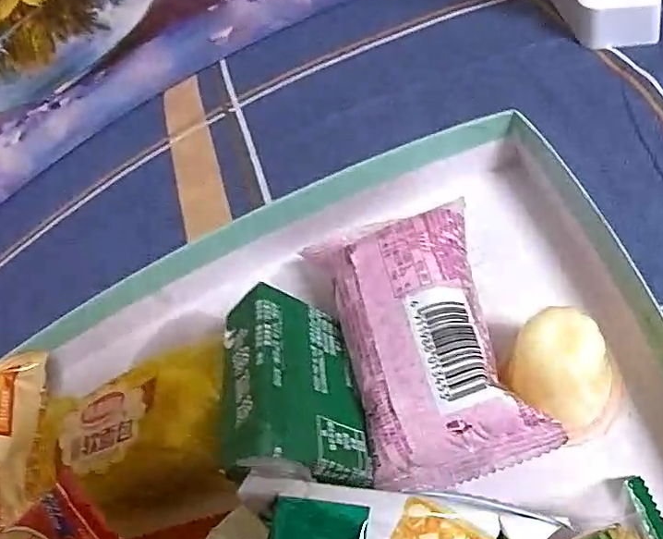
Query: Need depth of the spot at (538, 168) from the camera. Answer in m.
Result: About 0.22 m from the camera.
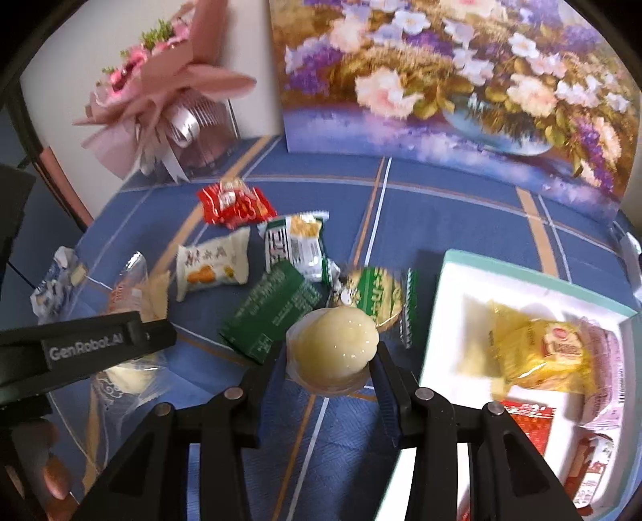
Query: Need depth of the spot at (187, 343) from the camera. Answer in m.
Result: About 0.19 m from the camera.
